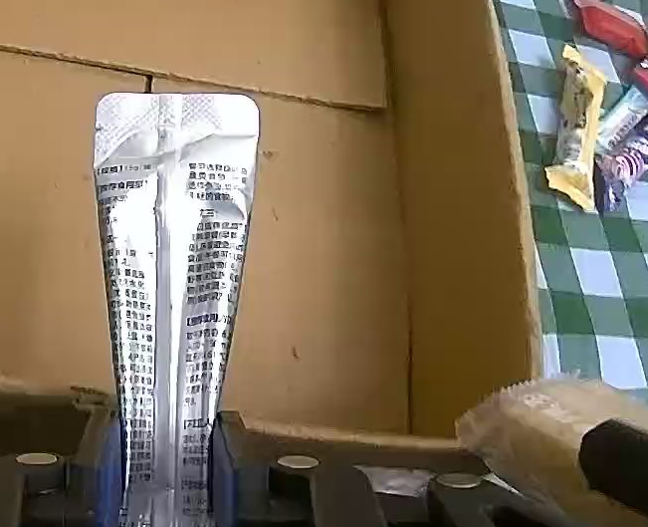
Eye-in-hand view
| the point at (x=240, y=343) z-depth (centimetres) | 32.2 |
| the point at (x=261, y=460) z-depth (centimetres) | 11.1 |
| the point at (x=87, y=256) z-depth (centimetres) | 31.6 |
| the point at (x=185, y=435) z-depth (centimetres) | 14.5 |
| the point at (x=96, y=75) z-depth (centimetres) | 35.8 |
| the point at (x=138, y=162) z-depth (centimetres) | 16.6 |
